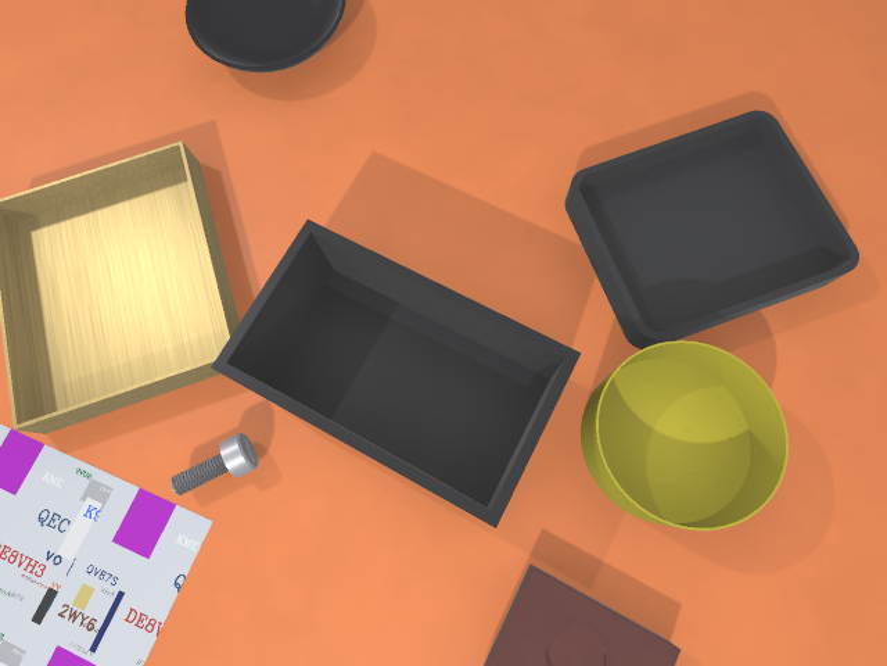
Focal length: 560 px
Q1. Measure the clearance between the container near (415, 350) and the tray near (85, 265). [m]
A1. 0.011m

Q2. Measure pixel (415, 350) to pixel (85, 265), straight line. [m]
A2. 0.228m

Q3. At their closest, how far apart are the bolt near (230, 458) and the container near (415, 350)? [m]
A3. 0.025m

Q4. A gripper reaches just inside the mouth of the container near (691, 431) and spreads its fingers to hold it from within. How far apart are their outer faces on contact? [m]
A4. 0.092m

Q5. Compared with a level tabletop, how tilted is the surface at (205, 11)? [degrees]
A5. 47°

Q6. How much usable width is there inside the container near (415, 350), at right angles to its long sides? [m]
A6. 0.082m

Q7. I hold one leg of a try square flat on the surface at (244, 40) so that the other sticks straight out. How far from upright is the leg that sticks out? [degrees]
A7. 1°

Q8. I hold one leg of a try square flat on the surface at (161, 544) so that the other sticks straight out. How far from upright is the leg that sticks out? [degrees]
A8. 0°

